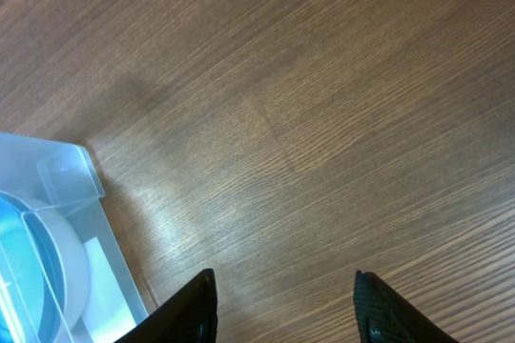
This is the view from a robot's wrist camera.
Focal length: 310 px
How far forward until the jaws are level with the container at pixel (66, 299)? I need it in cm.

14.6

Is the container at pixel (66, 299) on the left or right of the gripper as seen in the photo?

left

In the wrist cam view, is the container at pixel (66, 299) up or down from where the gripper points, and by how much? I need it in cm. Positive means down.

16.8

